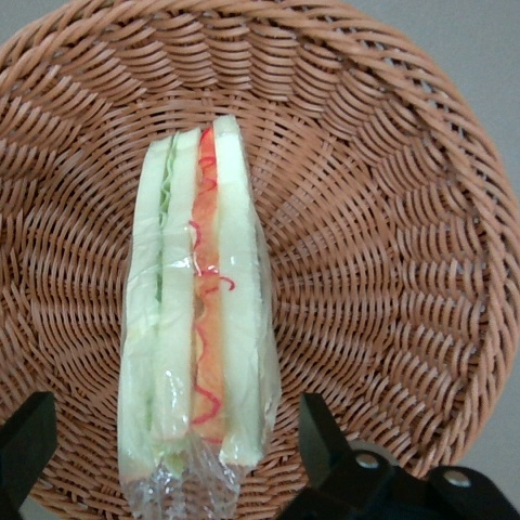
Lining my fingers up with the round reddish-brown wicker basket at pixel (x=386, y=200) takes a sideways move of 0.105 metres to the right.
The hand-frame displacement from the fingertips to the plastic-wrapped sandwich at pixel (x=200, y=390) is 0.008 metres to the right, 0.015 metres up and 0.023 metres back.
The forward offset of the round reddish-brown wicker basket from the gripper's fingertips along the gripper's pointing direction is 0.072 metres.
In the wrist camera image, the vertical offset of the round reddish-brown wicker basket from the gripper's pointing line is 0.076 metres up.
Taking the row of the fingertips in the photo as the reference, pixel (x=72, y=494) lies below it.
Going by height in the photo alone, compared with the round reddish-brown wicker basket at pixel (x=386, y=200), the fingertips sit lower.
